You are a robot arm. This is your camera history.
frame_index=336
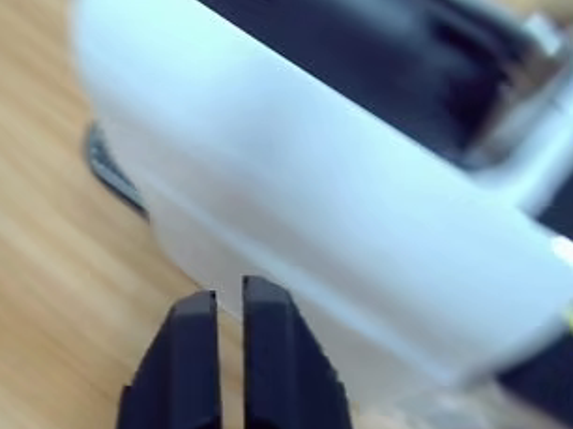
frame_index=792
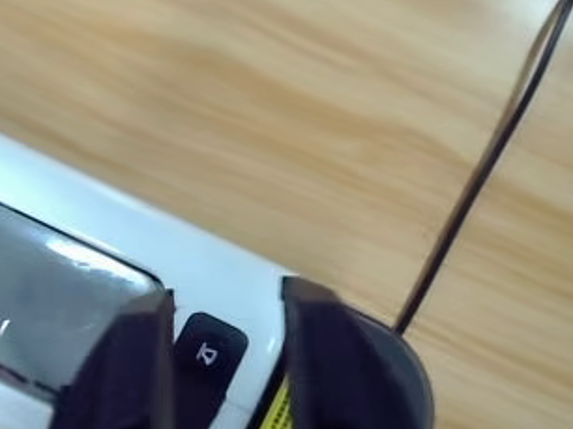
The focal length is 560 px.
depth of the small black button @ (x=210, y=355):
162 millimetres.
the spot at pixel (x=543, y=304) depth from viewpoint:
406 millimetres.
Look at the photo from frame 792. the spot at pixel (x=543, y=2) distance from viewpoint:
458 millimetres.
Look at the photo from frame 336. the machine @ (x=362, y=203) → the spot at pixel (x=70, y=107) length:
305 millimetres.
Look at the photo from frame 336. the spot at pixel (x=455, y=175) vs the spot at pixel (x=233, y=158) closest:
The spot at pixel (x=455, y=175).
